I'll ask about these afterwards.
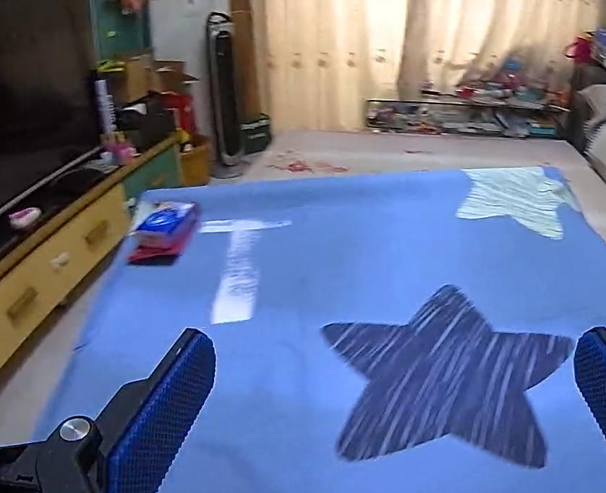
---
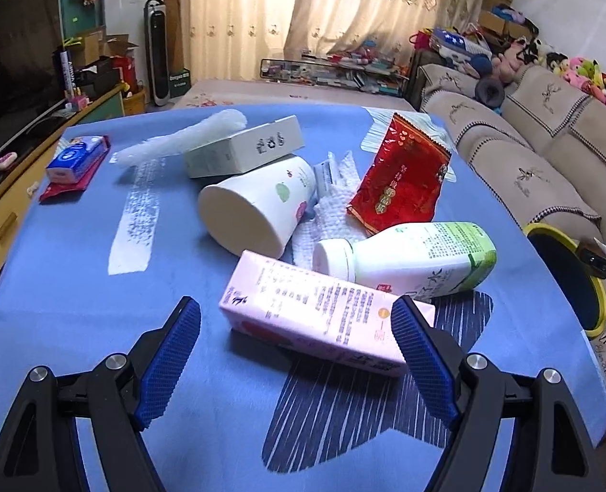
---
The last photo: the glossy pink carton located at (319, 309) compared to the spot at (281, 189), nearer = The glossy pink carton located at (319, 309)
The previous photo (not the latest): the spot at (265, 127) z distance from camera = 2.84 m
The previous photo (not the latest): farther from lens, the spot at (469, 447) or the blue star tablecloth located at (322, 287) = The blue star tablecloth located at (322, 287)
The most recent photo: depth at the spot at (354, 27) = 2.13 m
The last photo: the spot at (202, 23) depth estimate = 2.01 m
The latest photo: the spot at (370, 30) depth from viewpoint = 2.14 m
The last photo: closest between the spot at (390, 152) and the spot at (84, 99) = The spot at (390, 152)
